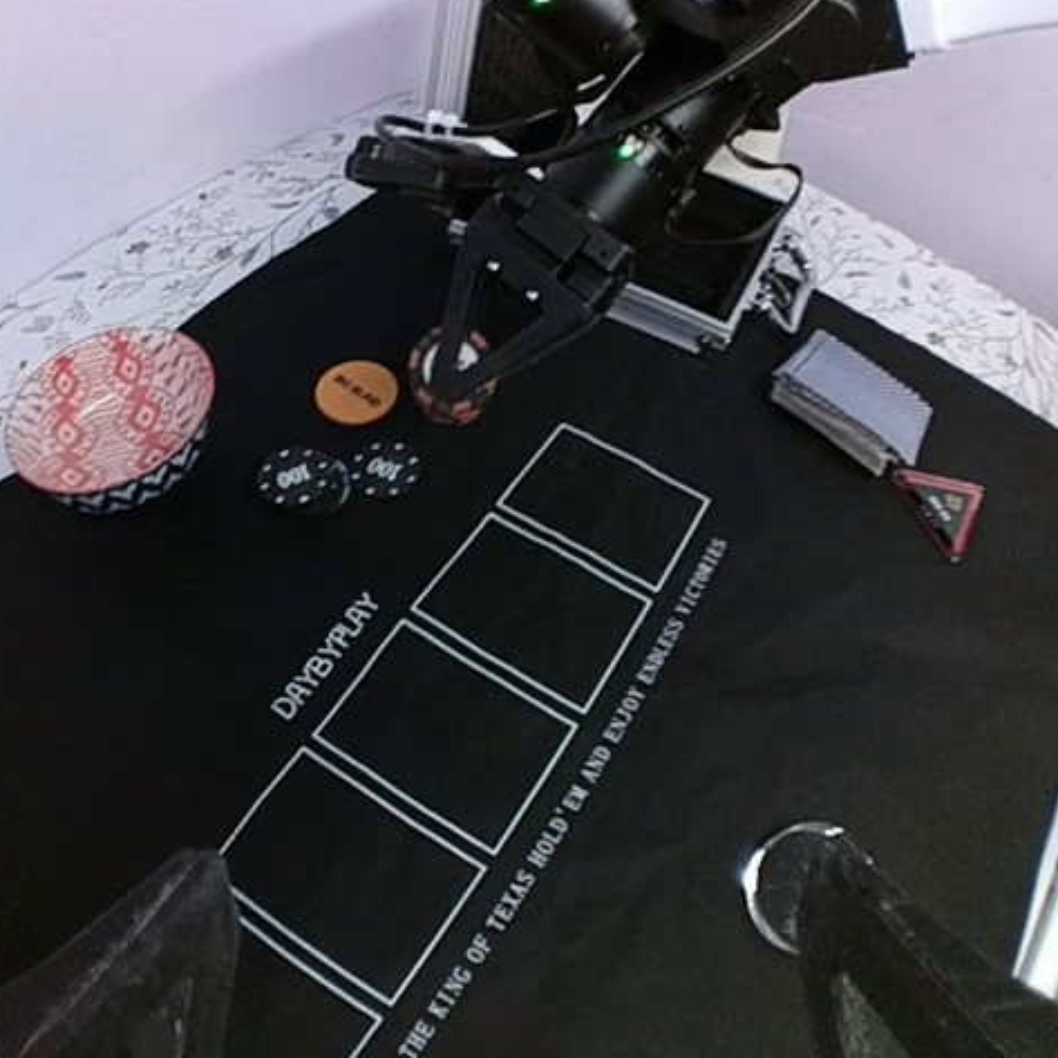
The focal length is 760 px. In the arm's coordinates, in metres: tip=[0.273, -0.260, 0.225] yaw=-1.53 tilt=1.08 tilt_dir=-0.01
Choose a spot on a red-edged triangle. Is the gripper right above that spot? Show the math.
Red-edged triangle: pixel (947, 504)
Going straight down, the gripper lands at: (463, 964)
Error right in the picture ≈ 0.290 m
Error up in the picture ≈ 0.243 m
Picture right, in the arm's axes = (cos(yaw), sin(yaw)) = (cos(-1.53), sin(-1.53)) = (0.041, -0.999)
Picture up, in the arm's axes = (-sin(yaw), cos(yaw)) = (0.999, 0.041)
Move = error right · picture right + error up · picture up = 0.290 · (0.041, -0.999) + 0.243 · (0.999, 0.041) = (0.255, -0.280) m
Goal = tip + move = (0.273, -0.260) + (0.255, -0.280) = (0.528, -0.540) m
Length of the move = √(0.255² + (-0.280)²) = 0.379 m
Lined up (within 0.02 m)? 0.379 ≥ 0.02, so no
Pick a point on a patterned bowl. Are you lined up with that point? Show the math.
Patterned bowl: pixel (106, 430)
Going straight down, the gripper lands at: (463, 964)
Error right in the picture ≈ -0.215 m
Error up in the picture ≈ 0.254 m
Picture right, in the arm's axes = (cos(yaw), sin(yaw)) = (cos(-1.53), sin(-1.53)) = (0.041, -0.999)
Picture up, in the arm's axes = (-sin(yaw), cos(yaw)) = (0.999, 0.041)
Move = error right · picture right + error up · picture up = -0.215 · (0.041, -0.999) + 0.254 · (0.999, 0.041) = (0.245, 0.225) m
Goal = tip + move = (0.273, -0.260) + (0.245, 0.225) = (0.518, -0.035) m
Length of the move = √(0.245² + 0.225²) = 0.333 m
Lined up (within 0.02 m)? 0.333 ≥ 0.02, so no
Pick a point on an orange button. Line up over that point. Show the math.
Orange button: pixel (354, 392)
Going straight down, the gripper lands at: (463, 964)
Error right in the picture ≈ -0.075 m
Error up in the picture ≈ 0.299 m
Picture right, in the arm's axes = (cos(yaw), sin(yaw)) = (cos(-1.53), sin(-1.53)) = (0.041, -0.999)
Picture up, in the arm's axes = (-sin(yaw), cos(yaw)) = (0.999, 0.041)
Move = error right · picture right + error up · picture up = -0.075 · (0.041, -0.999) + 0.299 · (0.999, 0.041) = (0.296, 0.087) m
Goal = tip + move = (0.273, -0.260) + (0.296, 0.087) = (0.569, -0.173) m
Length of the move = √(0.296² + 0.087²) = 0.309 m
Lined up before moving (within 0.02 m)? 0.309 ≥ 0.02, so no
